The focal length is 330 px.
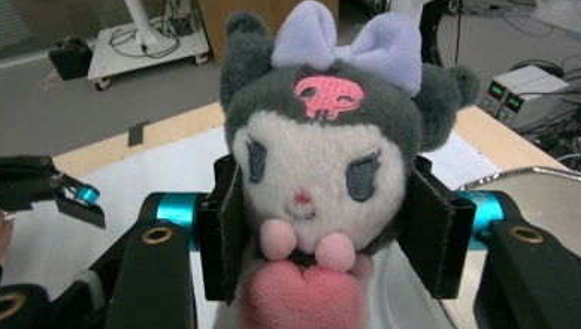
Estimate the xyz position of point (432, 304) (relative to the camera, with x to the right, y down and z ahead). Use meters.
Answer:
(0.103, 0.102, 0.237)

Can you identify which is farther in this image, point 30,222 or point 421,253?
point 30,222

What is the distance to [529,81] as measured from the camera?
47.65 inches

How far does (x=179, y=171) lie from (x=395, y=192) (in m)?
0.35

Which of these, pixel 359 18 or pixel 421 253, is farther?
pixel 359 18

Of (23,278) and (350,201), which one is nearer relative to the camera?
(350,201)

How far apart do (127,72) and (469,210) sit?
2.13 meters

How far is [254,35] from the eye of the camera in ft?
0.32

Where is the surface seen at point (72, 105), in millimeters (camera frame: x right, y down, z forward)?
(-1156, -313, 1690)

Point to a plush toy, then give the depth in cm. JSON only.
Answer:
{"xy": [315, 157], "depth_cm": 7.2}

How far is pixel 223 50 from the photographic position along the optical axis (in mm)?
1820

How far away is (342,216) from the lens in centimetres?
7.4

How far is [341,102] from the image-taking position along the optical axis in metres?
0.08

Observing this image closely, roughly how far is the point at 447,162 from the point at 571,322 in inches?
13.14

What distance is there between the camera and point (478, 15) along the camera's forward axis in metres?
1.99

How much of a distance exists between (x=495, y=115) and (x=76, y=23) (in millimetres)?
2548

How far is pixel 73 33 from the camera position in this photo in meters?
2.20

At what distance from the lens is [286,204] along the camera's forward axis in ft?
0.25
